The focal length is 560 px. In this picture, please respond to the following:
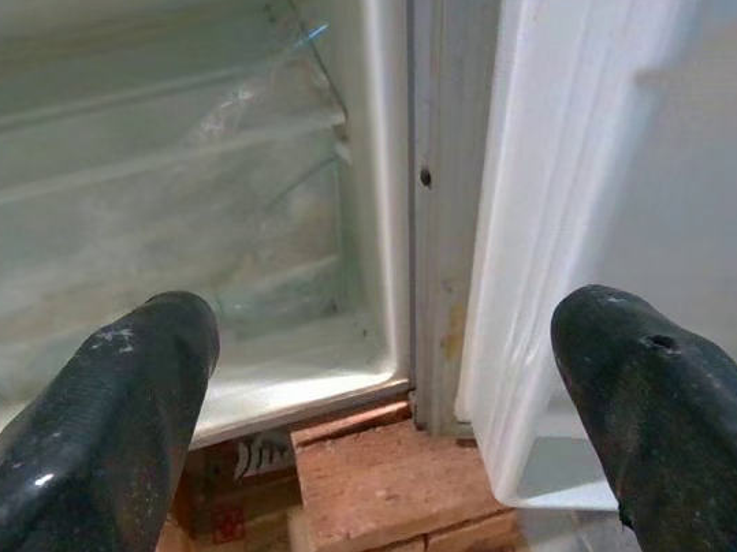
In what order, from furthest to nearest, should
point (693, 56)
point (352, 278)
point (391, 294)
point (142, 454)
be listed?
point (352, 278)
point (391, 294)
point (693, 56)
point (142, 454)

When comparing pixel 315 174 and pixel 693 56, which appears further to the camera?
pixel 315 174

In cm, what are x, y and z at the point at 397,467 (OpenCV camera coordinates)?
(2.6, 17.9, 51.1)

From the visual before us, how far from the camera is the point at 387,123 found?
0.311m

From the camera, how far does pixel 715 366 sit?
6.9 cm

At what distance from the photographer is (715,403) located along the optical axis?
0.064 metres

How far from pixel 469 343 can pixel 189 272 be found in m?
0.251

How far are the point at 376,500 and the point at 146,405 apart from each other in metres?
0.466

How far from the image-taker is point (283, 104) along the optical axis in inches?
16.21

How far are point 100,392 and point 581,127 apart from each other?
16.2cm

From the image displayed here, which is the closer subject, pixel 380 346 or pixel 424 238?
pixel 424 238

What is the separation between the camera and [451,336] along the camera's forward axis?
1.243 feet

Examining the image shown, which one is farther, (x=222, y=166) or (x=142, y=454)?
(x=222, y=166)

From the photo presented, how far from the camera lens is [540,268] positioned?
22.8 cm

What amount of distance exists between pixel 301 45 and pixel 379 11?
21.3 centimetres

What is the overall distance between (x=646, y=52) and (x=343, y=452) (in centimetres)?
44.8

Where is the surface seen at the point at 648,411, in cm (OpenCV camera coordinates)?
(3.7, 1.8, 7.3)

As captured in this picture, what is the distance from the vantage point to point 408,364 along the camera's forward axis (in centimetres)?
48.8

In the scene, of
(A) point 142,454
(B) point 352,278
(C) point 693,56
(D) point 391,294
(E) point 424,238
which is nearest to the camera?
(A) point 142,454

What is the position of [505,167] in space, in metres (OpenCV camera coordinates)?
(0.058, -0.046, 0.240)

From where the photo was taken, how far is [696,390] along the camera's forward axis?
0.067 meters

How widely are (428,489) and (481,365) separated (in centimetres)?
20.1

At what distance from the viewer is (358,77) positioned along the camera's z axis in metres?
0.327
